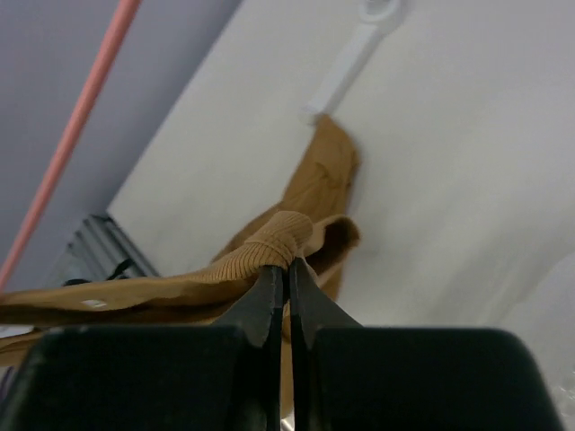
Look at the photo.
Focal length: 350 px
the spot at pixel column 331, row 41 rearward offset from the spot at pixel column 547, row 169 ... 19.8 centimetres
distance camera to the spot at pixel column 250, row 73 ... 60.4 centimetres
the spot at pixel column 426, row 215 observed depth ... 37.7 centimetres
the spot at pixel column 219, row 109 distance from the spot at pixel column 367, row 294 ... 41.7 centimetres
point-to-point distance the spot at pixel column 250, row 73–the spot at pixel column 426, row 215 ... 39.9 centimetres
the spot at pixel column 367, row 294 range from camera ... 38.0 centimetres
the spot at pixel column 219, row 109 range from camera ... 61.6 centimetres
